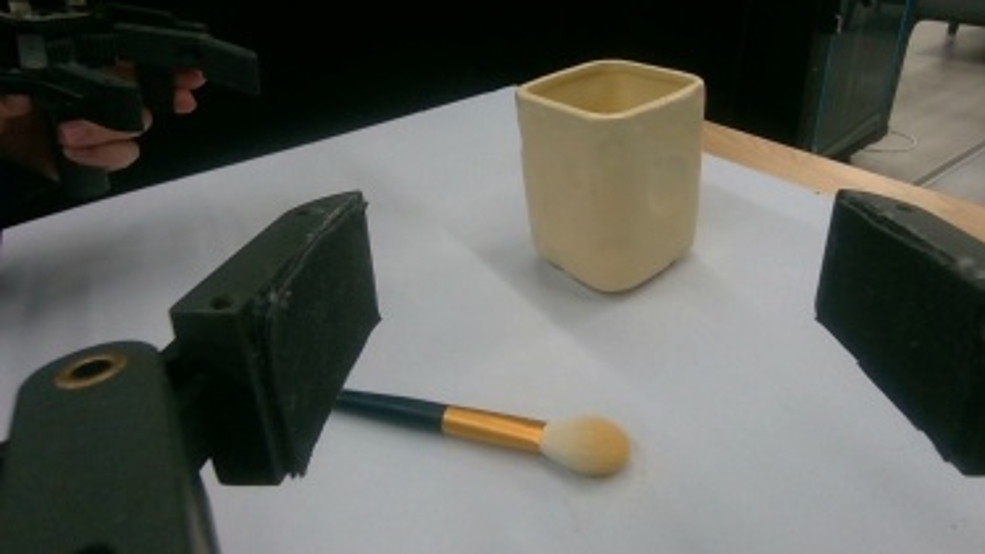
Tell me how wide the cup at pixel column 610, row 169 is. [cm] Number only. 9.9
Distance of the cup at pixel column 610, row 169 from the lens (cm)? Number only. 28.2
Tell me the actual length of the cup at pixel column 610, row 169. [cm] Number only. 14.1
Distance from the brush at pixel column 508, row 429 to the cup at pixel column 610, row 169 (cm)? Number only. 13.0
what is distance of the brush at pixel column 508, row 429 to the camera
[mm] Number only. 241
